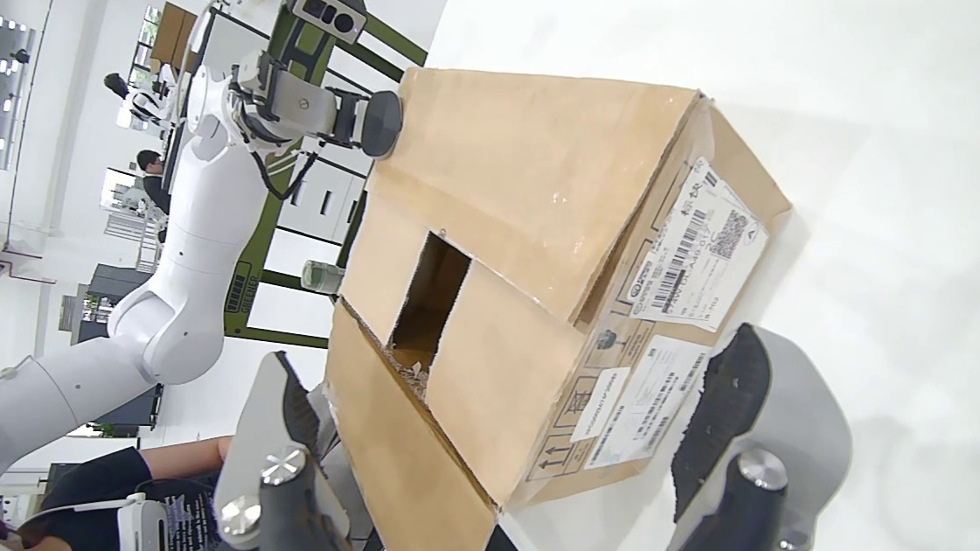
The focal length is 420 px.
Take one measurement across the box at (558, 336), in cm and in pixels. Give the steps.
Actual size ≈ 32.8 cm
Opposite edges: (358, 232), (682, 401)
Size in pixels = √((682 − 358)² + (401 − 232)²) = 365 px
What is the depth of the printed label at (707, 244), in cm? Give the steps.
Actual size ≈ 8.0 cm
Opposite edges: (668, 321), (734, 194)
Size in pixels = √((734 − 668)² + (321 − 194)²) = 143 px
Distance from the camera = focal length × actual size / size in pixels = 420 × 8.0 / 143 = 23.5 cm
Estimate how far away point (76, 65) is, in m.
4.374
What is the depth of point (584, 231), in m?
0.210
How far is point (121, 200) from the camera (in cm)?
446.8
